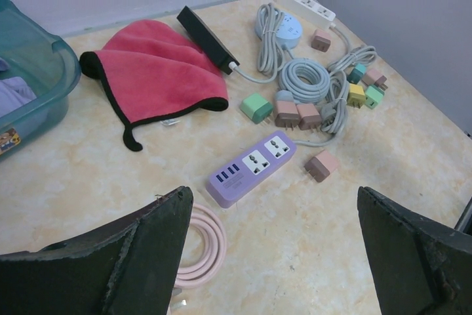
A gripper starting at the camera moves straight at a fixed speed. Which of the socket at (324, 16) or the purple power strip takes more time to reach? The socket.
If this camera image were flipped horizontally once, which side of the plug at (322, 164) would the purple power strip be on: right or left? Right.
Is this statement false or true: the purple power strip is not to the right of the plug? True.
Suppose one were moved onto the camera's line of sight to the other, both keeping their distances. Which of the socket or the plug would do the blocking? The plug.
Which half of the photo, right or left, would you crop off to keep the socket? Left.
